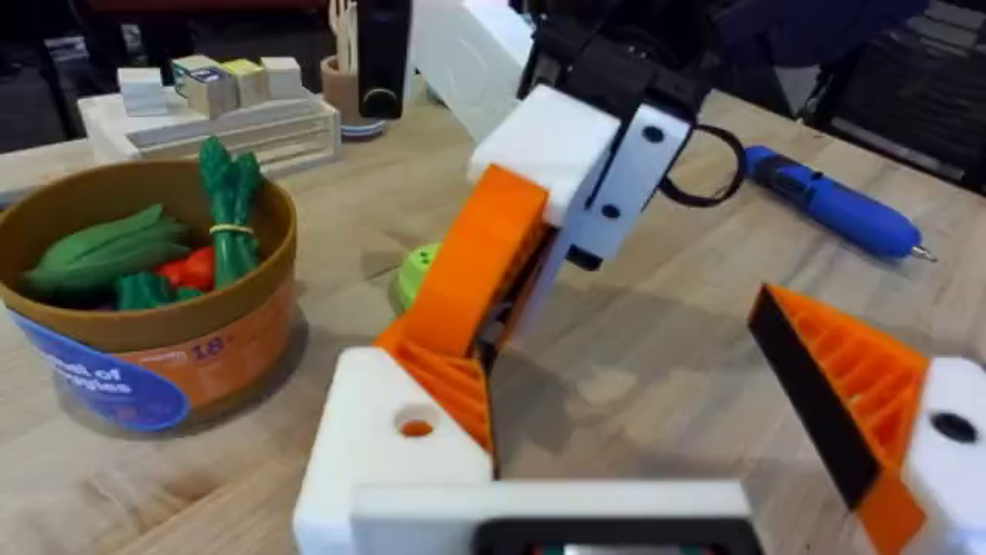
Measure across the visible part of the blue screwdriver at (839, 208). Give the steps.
Real span: about 4.3 cm
Edge pixels: (830, 227), (849, 189)
Apparent span = sqrt((849 - 830)^2 + (227 - 189)^2) = 42 px
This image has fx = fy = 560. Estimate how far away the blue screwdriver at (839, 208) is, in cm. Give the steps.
Depth = focal length * real span / apparent span = 560 * 4.3 / 42 = 57.3 cm
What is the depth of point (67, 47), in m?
2.287
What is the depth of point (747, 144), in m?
0.760
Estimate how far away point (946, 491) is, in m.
0.096
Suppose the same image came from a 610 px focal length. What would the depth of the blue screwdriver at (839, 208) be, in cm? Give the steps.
Depth = focal length * real span / apparent span = 610 * 4.3 / 42 = 62.5 cm
